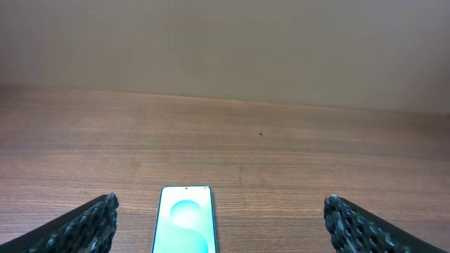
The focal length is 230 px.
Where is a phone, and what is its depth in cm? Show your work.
Location: (185, 229)
Edges: (157, 219), (214, 219)
Size in the image = 214 − 157 = 57 px
True size ≈ 6.9 cm
Distance from the camera = focal length × true size ÷ size in the image = 230 × 6.9 ÷ 57 = 27.8 cm
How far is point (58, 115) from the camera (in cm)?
46.3
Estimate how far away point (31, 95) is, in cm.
52.5
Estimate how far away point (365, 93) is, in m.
0.65
